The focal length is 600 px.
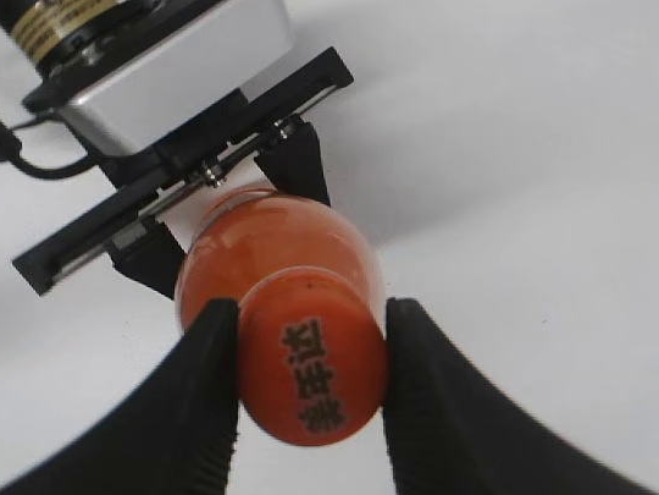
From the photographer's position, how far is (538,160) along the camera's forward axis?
367mm

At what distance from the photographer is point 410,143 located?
0.354 m

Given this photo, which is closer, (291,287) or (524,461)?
(524,461)

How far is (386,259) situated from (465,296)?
56 mm

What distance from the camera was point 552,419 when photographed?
39.1cm

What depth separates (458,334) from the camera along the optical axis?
0.374 meters

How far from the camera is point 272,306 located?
0.361 feet

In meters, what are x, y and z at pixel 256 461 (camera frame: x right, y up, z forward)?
(-0.043, -0.127, 0.363)

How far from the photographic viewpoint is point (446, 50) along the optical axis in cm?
35.0

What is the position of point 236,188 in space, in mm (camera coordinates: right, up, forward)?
(-48, 30, 308)

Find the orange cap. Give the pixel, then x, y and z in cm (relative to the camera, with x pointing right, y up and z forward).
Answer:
[314,367], at (-0.3, -2.1, 10.8)

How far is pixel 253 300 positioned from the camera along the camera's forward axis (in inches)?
4.53

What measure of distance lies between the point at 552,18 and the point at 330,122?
0.483 ft

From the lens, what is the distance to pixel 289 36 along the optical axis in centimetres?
18.0

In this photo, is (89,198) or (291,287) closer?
(291,287)

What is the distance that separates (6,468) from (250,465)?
0.135 meters

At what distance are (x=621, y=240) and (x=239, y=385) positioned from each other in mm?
337

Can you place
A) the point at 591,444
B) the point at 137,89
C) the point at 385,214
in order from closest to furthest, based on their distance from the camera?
1. the point at 137,89
2. the point at 385,214
3. the point at 591,444
